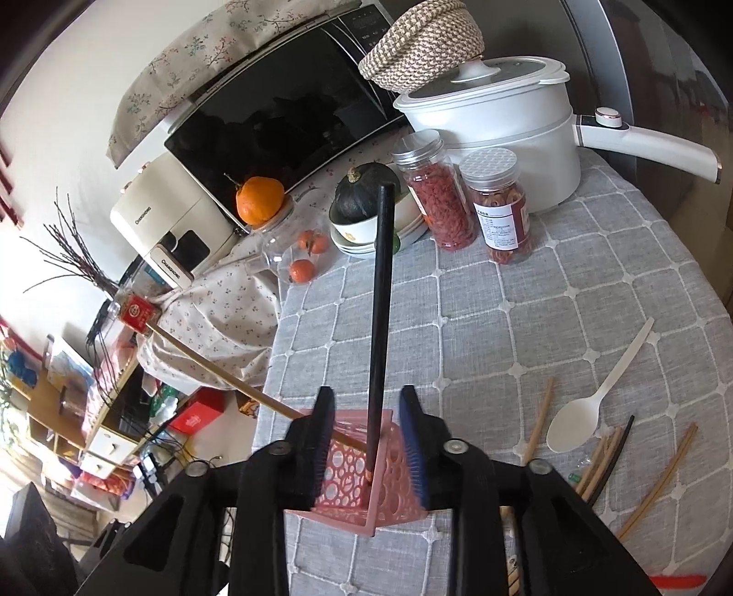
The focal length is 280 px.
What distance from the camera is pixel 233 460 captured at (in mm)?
771

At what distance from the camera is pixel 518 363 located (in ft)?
0.742

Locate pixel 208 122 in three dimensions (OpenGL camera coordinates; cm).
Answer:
(-26.3, 33.0, -32.1)

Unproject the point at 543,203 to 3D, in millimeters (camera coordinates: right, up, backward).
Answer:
(211, 143, -271)

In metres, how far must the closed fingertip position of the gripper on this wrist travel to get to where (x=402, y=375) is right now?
0.158

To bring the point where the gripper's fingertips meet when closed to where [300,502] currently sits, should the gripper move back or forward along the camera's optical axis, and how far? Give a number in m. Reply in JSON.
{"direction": "back", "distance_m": 0.067}

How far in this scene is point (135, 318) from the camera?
0.544 metres

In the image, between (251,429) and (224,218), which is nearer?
(224,218)

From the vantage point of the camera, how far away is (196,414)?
884 millimetres

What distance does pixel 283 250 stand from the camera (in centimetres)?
44.0

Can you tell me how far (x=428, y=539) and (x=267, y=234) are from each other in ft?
1.466

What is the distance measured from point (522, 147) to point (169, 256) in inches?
23.54

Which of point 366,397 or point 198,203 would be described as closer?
point 366,397

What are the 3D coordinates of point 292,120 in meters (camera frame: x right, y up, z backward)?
(-0.129, 0.341, -0.375)

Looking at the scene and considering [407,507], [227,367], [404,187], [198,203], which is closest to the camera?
[407,507]

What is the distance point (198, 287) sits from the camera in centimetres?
53.7

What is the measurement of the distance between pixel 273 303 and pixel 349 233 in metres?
0.303

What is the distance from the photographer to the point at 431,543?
6.85 inches

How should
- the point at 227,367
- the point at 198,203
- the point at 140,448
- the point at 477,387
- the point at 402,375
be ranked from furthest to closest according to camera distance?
the point at 140,448, the point at 227,367, the point at 198,203, the point at 402,375, the point at 477,387

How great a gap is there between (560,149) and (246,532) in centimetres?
38.0

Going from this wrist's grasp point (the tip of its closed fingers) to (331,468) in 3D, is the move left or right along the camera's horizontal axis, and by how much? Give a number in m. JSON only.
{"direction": "left", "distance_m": 0.030}

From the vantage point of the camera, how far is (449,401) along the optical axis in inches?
9.56

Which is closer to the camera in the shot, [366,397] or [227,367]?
[366,397]

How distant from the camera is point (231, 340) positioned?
600mm

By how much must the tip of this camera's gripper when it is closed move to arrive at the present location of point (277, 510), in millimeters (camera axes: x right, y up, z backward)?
(-23, -9, 74)

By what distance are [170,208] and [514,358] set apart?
63.5cm

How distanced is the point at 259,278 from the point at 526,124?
519 mm
